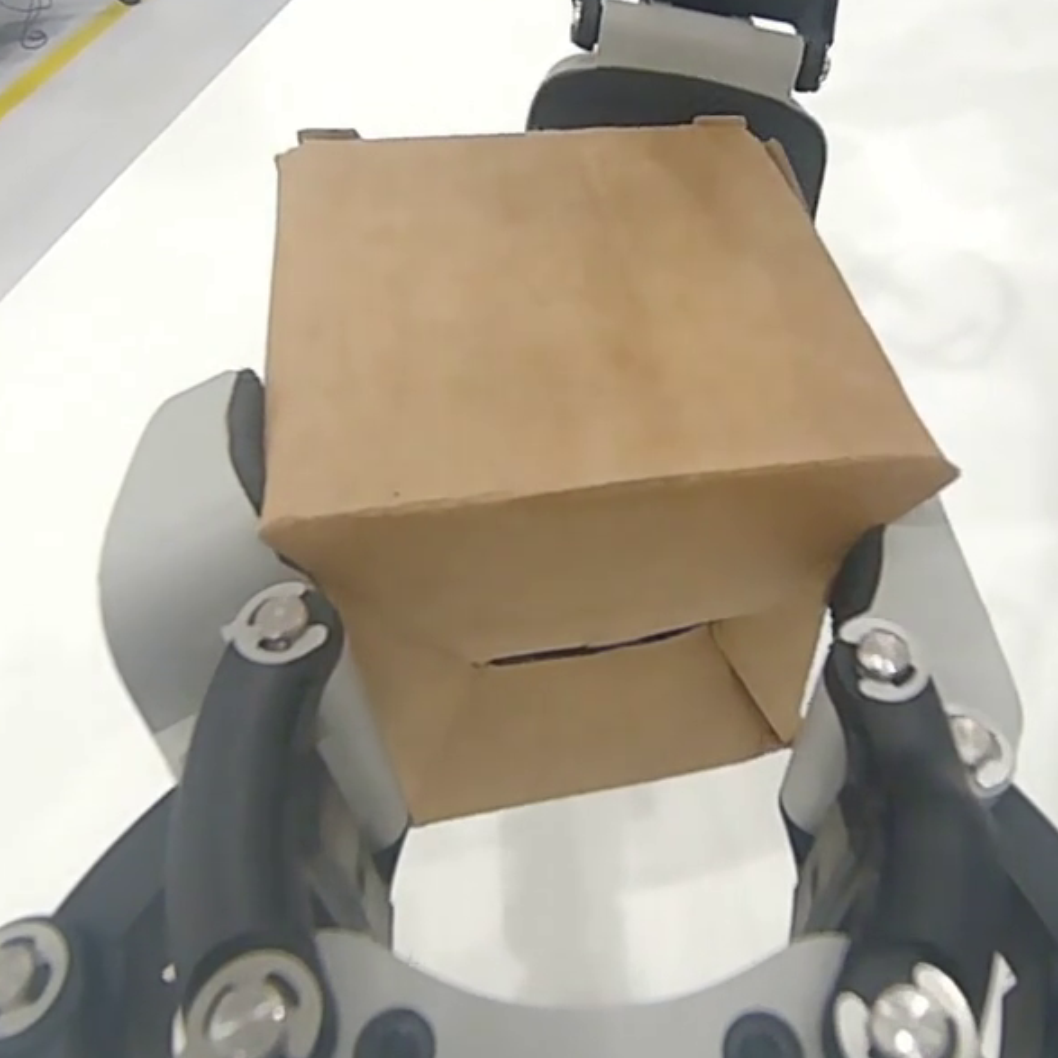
How far should the jaws open to grab the cardboard at 588,420 in inches?
Answer: 3
How far from the camera would you say the cardboard at 588,420 is in inches?
Answer: 4
How far does the cardboard at 588,420 extend at its longest in inches?
Answer: 4
